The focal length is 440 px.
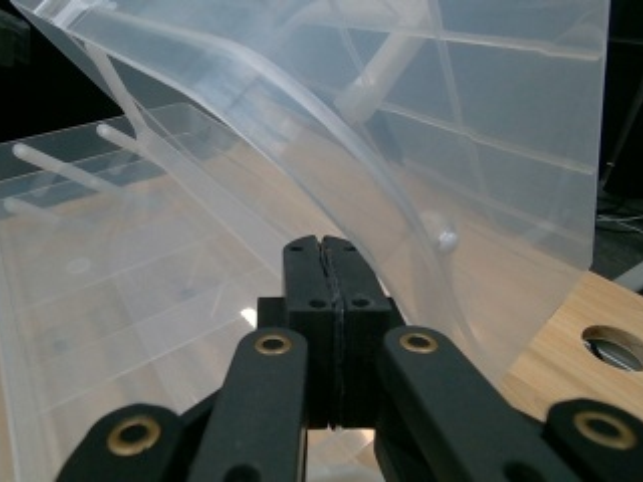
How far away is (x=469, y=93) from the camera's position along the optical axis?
0.13 m

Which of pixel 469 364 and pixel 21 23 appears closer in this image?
pixel 469 364

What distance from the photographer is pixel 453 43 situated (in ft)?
0.39

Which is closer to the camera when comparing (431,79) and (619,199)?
(431,79)

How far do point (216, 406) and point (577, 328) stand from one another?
1.377 ft

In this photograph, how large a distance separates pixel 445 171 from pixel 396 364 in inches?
3.27

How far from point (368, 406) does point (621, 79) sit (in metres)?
2.17

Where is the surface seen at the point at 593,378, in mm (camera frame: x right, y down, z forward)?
(209, 106, 354)

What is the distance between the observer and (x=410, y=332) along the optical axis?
7.6 cm

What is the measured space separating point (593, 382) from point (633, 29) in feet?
6.05

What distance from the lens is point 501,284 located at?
0.556ft

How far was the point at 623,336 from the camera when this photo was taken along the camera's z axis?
1.301 feet

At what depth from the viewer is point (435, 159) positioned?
13.1 centimetres

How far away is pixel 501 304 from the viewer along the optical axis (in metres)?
0.17

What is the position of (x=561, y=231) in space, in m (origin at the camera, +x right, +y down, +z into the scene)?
(0.093, -0.004, 0.179)

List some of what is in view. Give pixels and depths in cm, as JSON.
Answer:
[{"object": "lid", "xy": [422, 129], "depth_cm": 12.4}]

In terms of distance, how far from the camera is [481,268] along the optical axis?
6.29 inches

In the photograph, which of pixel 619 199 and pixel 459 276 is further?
pixel 619 199
